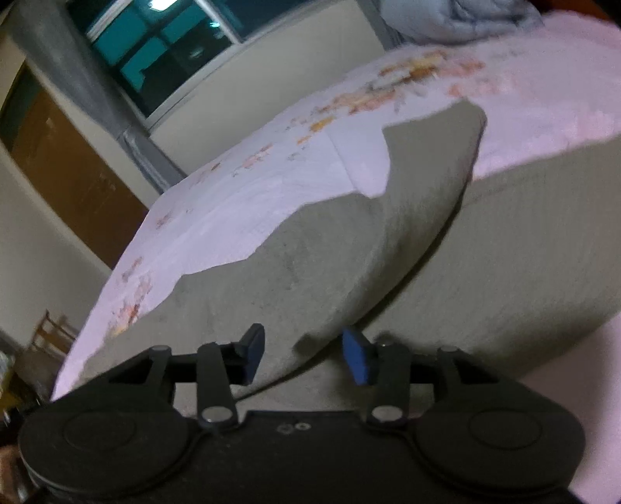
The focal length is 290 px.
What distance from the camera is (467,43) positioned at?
0.553 m

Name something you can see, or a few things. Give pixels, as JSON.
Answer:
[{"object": "pants", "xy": [330, 252]}, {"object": "wooden chair", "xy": [51, 333]}, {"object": "brown door", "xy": [66, 155]}]

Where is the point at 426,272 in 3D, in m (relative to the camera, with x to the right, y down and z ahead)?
(0.086, 0.005, 0.196)

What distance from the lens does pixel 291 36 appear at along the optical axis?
4.192ft

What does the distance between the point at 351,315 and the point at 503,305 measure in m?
0.098

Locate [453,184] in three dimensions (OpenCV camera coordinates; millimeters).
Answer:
(126, -69, 218)

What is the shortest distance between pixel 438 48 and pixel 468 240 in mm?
881

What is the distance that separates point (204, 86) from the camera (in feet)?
4.708

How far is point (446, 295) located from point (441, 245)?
45 millimetres

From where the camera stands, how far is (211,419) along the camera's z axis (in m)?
0.054

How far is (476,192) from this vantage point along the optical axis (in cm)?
21.3

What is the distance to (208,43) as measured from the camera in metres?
1.311

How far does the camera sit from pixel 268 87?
1470mm

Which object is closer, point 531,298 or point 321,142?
point 531,298

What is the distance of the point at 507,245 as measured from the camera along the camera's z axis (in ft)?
0.556

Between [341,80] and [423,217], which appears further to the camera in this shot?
[341,80]

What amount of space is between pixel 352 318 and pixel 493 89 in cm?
43.6

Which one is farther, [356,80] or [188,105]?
[188,105]
